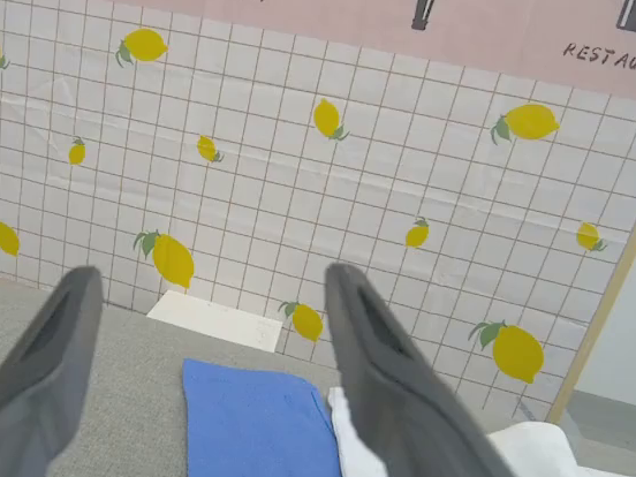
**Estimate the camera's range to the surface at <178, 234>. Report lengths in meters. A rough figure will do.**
1.00 m

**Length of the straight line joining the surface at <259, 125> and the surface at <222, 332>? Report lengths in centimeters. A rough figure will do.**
35 cm

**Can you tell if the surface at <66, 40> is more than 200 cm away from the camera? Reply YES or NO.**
NO

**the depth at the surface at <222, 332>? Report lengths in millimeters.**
945 mm

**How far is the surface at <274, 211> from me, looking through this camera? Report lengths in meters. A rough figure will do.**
0.97 m

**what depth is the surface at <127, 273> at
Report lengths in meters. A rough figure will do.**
1.03 m

